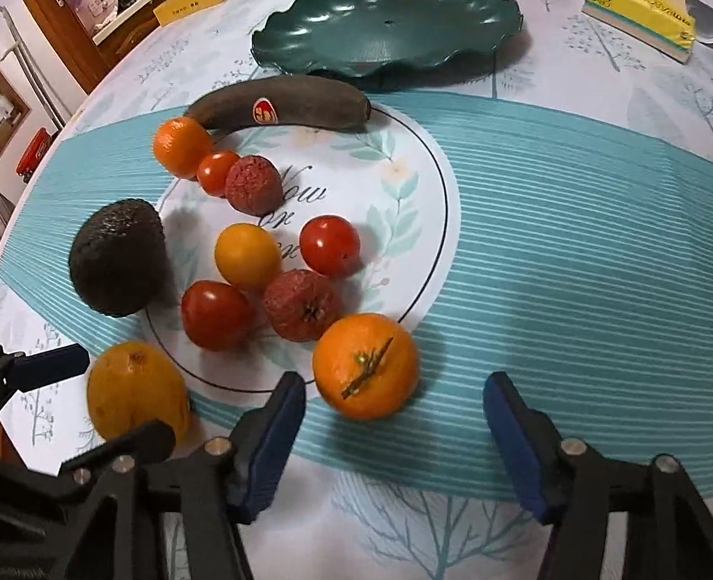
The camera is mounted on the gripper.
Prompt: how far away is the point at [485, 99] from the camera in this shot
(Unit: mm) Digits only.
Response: 193

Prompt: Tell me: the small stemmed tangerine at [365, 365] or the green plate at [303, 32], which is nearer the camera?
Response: small stemmed tangerine

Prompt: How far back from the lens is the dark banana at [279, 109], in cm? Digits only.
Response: 20

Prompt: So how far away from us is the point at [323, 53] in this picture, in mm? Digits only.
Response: 244

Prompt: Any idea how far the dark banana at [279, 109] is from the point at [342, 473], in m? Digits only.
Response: 0.21

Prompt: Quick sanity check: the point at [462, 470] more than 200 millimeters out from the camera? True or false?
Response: false

